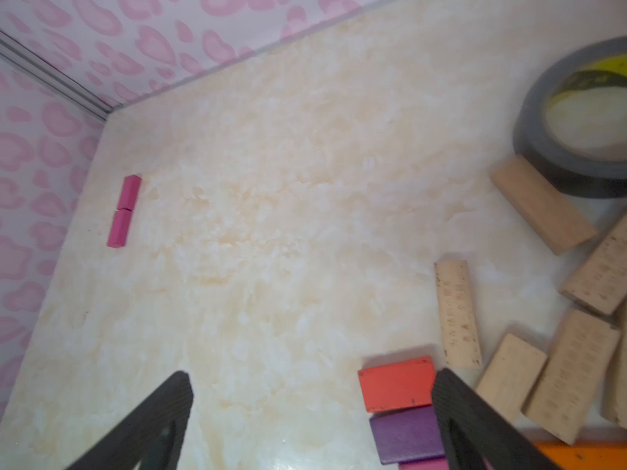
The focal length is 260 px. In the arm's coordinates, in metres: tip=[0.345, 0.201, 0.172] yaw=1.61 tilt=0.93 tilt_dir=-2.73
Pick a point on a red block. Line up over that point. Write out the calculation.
Red block: at (396, 385)
Spot straight below the gripper: (386, 364)
Gap right in the picture ≈ 0.006 m
Gap up in the picture ≈ -0.014 m
Picture right, in the arm's axes = (cos(yaw), sin(yaw)) = (cos(1.61), sin(1.61)) = (-0.039, 0.999)
Picture up, in the arm's axes = (-sin(yaw), cos(yaw)) = (-0.999, -0.039)
Move = gap right × picture right + gap up × picture up = 0.006 × (-0.039, 0.999) + (-0.014) × (-0.999, -0.039) = (0.014, 0.007) m
Target = tip + move = (0.345, 0.201) + (0.014, 0.007) = (0.359, 0.208) m
Distance to move = √(0.014² + 0.007²) = 0.016 m
Lined up before the move (within 0.02 m)? 0.016 < 0.02, so yes
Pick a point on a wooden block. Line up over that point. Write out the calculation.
Wooden block: at (541, 203)
Spot straight below the gripper: (386, 364)
Gap right in the picture ≈ 0.128 m
Gap up in the picture ≈ 0.109 m
Picture right, in the arm's axes = (cos(yaw), sin(yaw)) = (cos(1.61), sin(1.61)) = (-0.039, 0.999)
Picture up, in the arm's axes = (-sin(yaw), cos(yaw)) = (-0.999, -0.039)
Move = gap right × picture right + gap up × picture up = 0.128 × (-0.039, 0.999) + 0.109 × (-0.999, -0.039) = (-0.114, 0.124) m
Target = tip + move = (0.345, 0.201) + (-0.114, 0.124) = (0.231, 0.325) m
Distance to move = √((-0.114)² + 0.124²) = 0.168 m
Lined up before the move (within 0.02 m)? 0.168 ≥ 0.02, so no
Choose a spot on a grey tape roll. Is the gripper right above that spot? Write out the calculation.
Grey tape roll: at (602, 121)
Spot straight below the gripper: (386, 364)
Gap right in the picture ≈ 0.186 m
Gap up in the picture ≈ 0.169 m
Picture right, in the arm's axes = (cos(yaw), sin(yaw)) = (cos(1.61), sin(1.61)) = (-0.039, 0.999)
Picture up, in the arm's axes = (-sin(yaw), cos(yaw)) = (-0.999, -0.039)
Move = gap right × picture right + gap up × picture up = 0.186 × (-0.039, 0.999) + 0.169 × (-0.999, -0.039) = (-0.176, 0.179) m
Target = tip + move = (0.345, 0.201) + (-0.176, 0.179) = (0.169, 0.380) m
Distance to move = √((-0.176)² + 0.179²) = 0.251 m
Lined up (within 0.02 m)? 0.251 ≥ 0.02, so no
